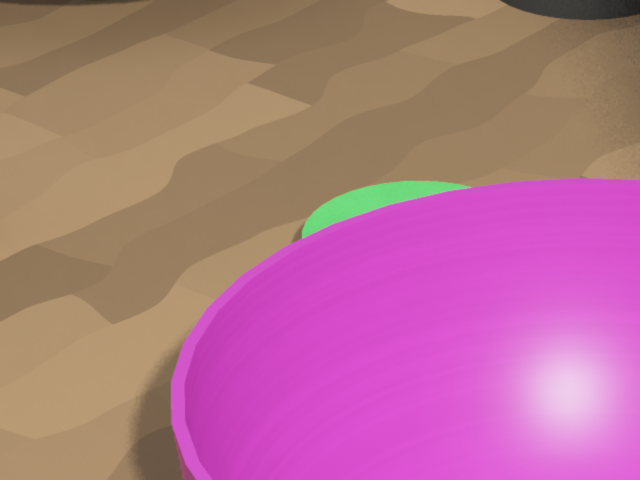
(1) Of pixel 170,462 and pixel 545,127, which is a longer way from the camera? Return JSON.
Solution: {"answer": "pixel 545,127"}
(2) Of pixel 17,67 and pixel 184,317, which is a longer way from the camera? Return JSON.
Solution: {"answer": "pixel 17,67"}
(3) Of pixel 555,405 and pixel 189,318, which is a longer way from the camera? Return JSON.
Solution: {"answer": "pixel 189,318"}
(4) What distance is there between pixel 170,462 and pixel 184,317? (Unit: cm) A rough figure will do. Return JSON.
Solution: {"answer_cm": 8}
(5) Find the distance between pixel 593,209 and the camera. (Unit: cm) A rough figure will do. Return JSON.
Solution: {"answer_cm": 65}
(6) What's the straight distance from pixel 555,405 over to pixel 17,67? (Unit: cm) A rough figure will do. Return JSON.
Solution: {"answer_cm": 33}
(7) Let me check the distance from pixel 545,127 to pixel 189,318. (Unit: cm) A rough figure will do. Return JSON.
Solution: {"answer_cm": 17}
